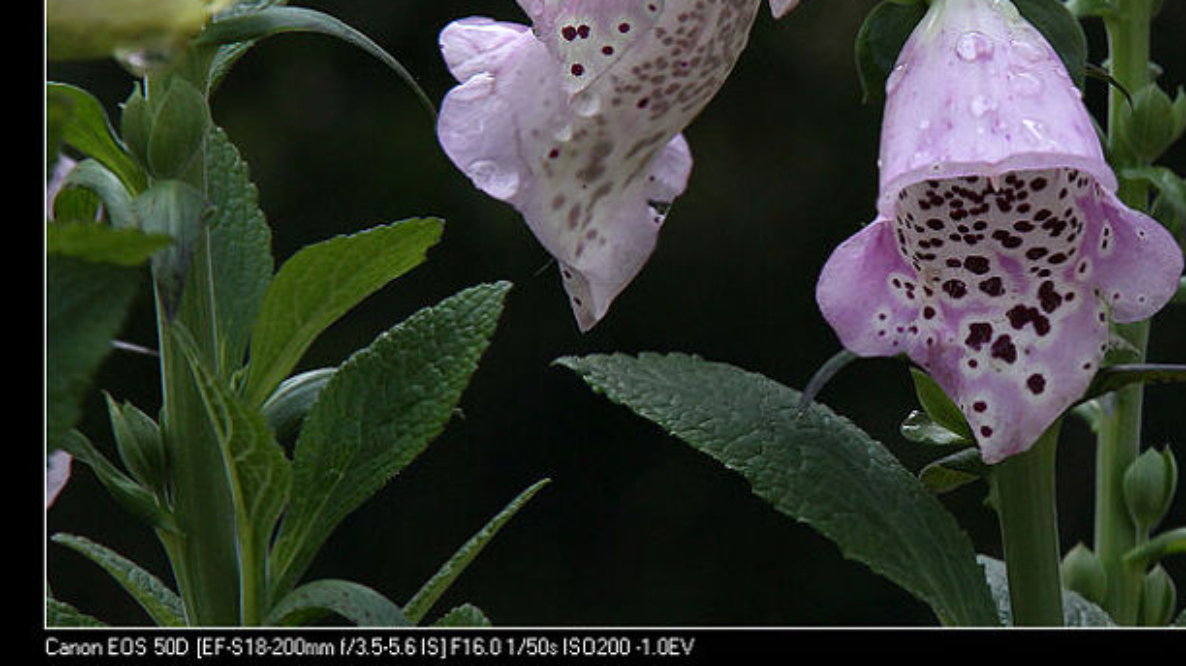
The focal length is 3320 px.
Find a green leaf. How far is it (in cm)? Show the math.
Location: (807, 469)
Edge pixels: (566, 357), (993, 605)
Size in the image = √((993 − 566)² + (605 − 357)²) = 494 px
Physical size ≈ 5.8 cm
Distance = focal length × physical size / size in the image = 3320 × 5.8 / 494 = 39.0 cm
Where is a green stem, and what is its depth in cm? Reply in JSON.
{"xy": [1124, 405], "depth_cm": 46.2}
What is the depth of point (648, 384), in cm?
39.2
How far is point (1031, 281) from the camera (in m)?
0.384
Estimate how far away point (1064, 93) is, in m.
0.380
